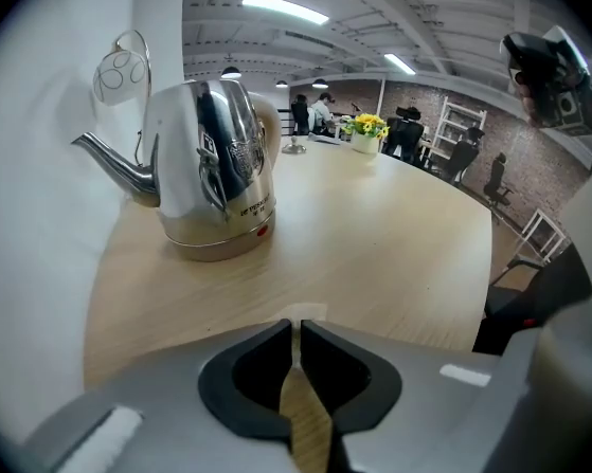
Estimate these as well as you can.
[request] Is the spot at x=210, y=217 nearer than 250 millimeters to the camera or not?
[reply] Yes.
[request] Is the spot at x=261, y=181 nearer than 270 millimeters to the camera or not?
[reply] Yes.
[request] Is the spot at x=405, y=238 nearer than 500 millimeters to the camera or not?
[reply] Yes.
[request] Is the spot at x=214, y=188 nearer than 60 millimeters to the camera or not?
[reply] No.
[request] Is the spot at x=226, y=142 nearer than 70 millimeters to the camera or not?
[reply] No.
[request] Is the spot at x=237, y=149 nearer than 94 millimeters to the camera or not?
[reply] No.
